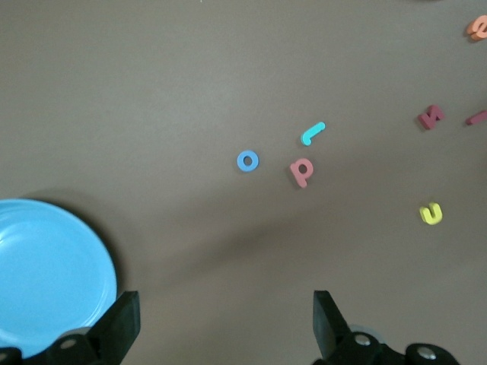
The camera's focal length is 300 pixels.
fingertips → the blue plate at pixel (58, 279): 10.9 in
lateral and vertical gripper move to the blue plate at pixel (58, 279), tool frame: left: 8.2 in, then down: 2.4 in
